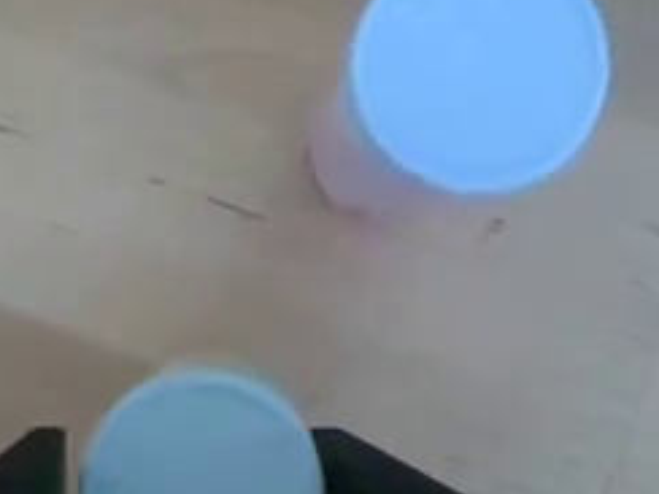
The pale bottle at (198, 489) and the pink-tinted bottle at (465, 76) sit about 5 cm from each other.
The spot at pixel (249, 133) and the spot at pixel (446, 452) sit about 6 cm from each other.
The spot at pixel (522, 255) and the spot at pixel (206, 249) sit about 5 cm from each other.
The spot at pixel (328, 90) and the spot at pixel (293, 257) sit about 3 cm from each other.
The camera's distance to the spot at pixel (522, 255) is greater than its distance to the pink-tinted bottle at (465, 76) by 6 cm.
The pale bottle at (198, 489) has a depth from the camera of 9 cm.
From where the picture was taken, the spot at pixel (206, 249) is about 15 cm away.
